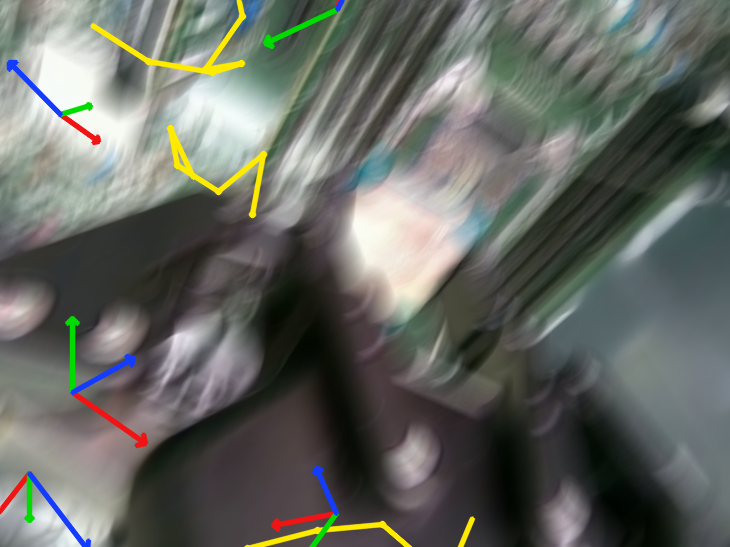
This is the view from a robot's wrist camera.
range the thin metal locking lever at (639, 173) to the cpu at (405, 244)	91 mm.
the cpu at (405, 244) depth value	145 mm.
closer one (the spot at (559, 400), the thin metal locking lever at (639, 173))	The spot at (559, 400).
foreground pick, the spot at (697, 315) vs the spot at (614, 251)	The spot at (697, 315).
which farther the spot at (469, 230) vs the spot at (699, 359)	The spot at (699, 359).
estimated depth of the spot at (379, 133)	198 mm.
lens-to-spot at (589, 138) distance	200 mm.
